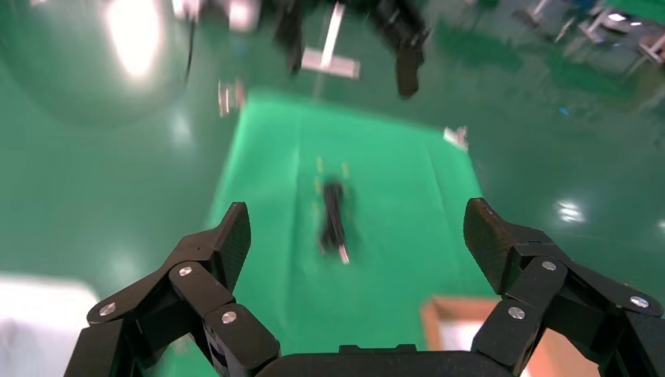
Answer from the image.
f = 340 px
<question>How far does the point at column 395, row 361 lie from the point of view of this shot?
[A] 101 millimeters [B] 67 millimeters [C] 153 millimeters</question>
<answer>B</answer>
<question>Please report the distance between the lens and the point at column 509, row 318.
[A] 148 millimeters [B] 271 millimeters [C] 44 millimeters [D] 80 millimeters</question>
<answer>D</answer>
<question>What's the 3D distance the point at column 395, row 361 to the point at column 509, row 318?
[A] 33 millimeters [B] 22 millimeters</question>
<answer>A</answer>
